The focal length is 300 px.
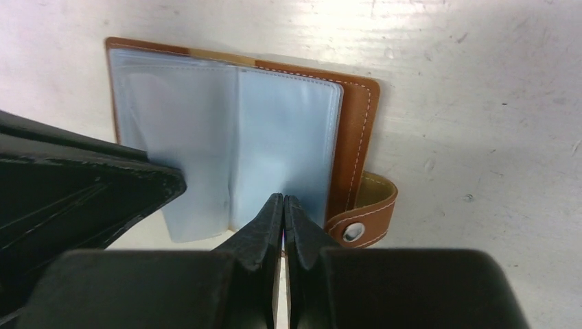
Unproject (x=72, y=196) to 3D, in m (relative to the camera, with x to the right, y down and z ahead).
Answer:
(-0.080, 0.012, 0.109)

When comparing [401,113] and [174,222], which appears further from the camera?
[174,222]

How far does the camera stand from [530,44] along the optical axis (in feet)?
0.33

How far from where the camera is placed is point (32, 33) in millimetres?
204

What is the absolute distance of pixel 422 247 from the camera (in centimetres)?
14.7

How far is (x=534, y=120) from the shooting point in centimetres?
10.9

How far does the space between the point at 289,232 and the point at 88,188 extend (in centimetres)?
7.9

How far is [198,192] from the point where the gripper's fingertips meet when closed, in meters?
0.06

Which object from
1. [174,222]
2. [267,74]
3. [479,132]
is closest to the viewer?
[479,132]

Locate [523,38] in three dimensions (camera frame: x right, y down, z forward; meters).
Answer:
(0.081, -0.043, 0.102)

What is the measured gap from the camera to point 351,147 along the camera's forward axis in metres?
0.14

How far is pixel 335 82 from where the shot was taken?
0.428 ft

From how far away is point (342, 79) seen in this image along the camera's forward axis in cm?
13.0

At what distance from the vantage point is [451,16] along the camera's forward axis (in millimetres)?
108

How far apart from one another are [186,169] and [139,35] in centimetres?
8.1

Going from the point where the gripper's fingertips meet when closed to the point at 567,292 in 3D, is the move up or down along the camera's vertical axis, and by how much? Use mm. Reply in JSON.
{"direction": "down", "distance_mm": 36}

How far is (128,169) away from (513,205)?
0.16 metres

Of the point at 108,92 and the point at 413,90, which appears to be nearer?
the point at 413,90

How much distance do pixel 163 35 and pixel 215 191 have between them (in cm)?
9.1

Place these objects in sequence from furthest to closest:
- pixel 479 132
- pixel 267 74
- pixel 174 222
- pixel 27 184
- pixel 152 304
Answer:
pixel 174 222 → pixel 267 74 → pixel 479 132 → pixel 27 184 → pixel 152 304

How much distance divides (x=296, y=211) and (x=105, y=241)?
83 millimetres

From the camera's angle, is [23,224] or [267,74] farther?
[267,74]

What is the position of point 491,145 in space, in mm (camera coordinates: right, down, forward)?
(80, -7, 117)

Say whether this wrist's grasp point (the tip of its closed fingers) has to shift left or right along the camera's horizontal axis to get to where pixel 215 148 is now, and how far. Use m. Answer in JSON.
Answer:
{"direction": "left", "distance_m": 0.038}

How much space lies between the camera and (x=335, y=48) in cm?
12.8

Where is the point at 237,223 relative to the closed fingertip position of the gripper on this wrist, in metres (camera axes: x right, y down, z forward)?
(-0.028, 0.018, 0.035)
